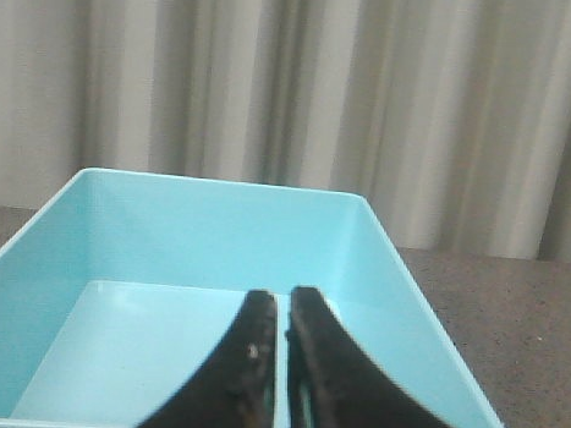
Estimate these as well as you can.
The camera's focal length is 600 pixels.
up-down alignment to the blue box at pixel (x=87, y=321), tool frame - 0.182 m down.
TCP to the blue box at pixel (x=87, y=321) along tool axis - 0.300 m.
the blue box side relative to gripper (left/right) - Left.
